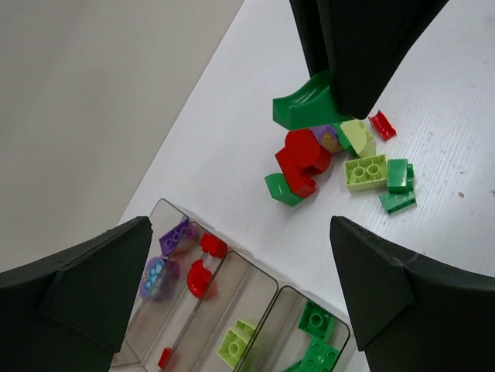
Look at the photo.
Input: Quick one: in the image, is the red curved lego at pixel (380, 123) right of the red block at pixel (210, 243) or left of it?
Output: right
Input: Should the green brick at pixel (366, 172) be moved right or left so that it lands in the horizontal middle of the photo?
Output: left
Input: Does the red block at pixel (210, 243) need to move down or up in the image so that it reaches the green brick at pixel (366, 172)?
Output: up
Input: If the robot picked up the red curved lego at pixel (380, 123), which way would it have to carry it in the image to reach the red block at pixel (210, 243), down or up?
Output: down
